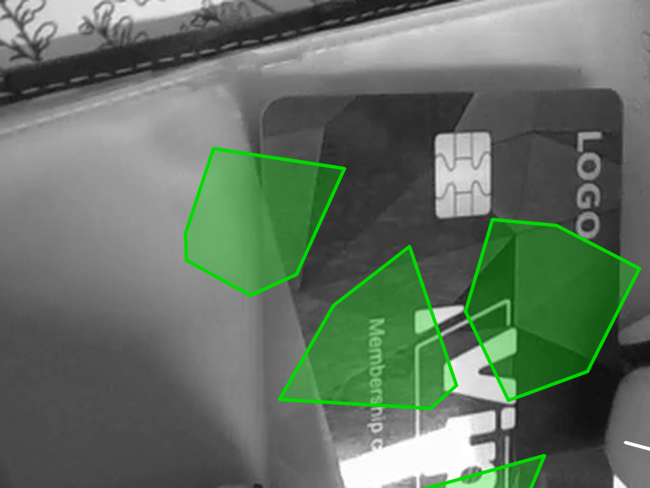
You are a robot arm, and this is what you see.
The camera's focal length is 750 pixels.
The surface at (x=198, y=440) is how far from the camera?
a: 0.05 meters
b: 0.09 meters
b

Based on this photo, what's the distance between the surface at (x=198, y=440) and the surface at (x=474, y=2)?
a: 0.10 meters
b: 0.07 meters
b

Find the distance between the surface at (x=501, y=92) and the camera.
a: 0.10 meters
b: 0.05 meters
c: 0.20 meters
a

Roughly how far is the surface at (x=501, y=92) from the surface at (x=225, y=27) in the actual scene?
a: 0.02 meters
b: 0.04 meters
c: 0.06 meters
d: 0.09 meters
b

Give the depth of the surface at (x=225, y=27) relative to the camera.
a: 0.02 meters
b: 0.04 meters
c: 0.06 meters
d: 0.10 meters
d

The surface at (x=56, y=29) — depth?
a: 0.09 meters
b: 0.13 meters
a

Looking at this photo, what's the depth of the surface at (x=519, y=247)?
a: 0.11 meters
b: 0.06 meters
a

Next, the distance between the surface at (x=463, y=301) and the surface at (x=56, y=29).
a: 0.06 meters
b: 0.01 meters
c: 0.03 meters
a

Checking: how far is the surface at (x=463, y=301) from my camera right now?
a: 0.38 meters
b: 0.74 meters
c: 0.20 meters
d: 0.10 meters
d

